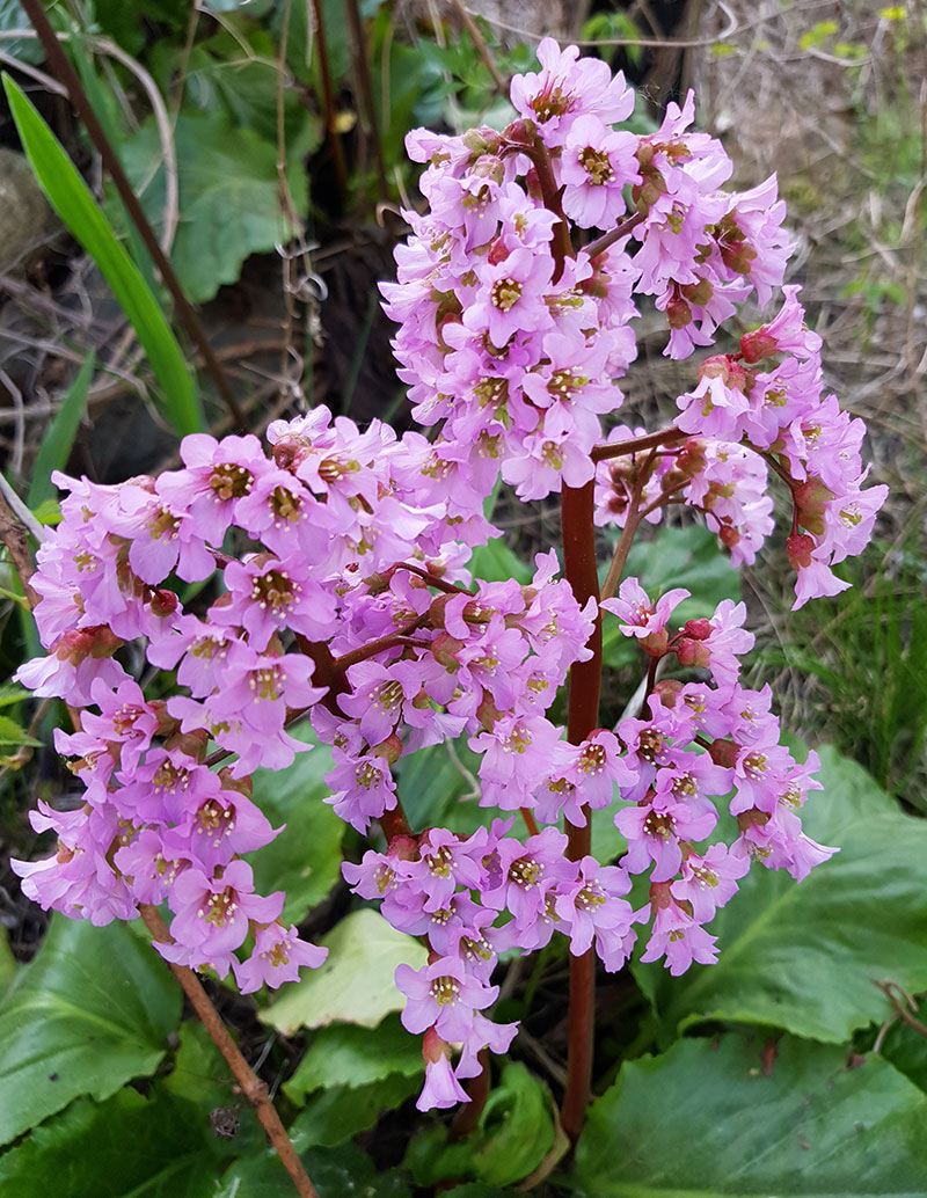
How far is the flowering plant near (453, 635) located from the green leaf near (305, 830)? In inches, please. distance from the flowering plant near (453, 635) to the green leaf near (305, 830) is roughly 10.0in
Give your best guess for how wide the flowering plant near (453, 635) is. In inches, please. The breadth of the flowering plant near (453, 635) is about 11.5in.
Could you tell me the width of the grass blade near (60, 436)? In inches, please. The grass blade near (60, 436) is approximately 0.5in in width.
